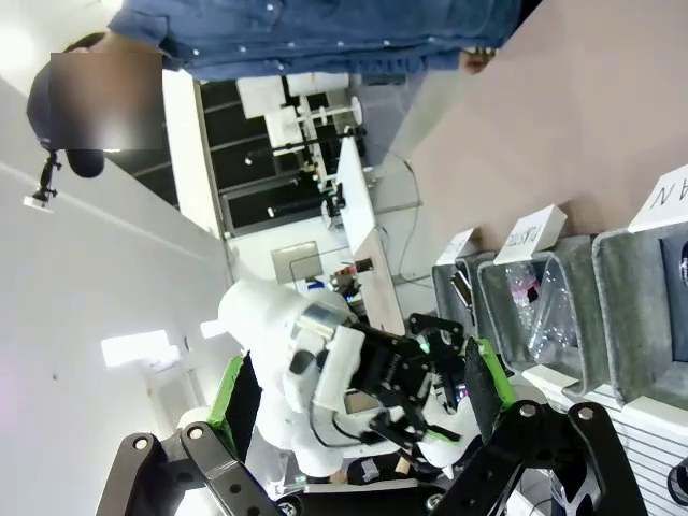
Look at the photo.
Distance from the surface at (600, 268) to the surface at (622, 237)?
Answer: about 4.6 cm
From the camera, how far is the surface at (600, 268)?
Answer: about 35.8 cm
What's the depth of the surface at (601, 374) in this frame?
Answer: about 42.9 cm
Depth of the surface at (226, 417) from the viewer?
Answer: about 11.1 cm
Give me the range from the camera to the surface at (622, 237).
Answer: about 35.0 cm
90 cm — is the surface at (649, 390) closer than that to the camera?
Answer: yes
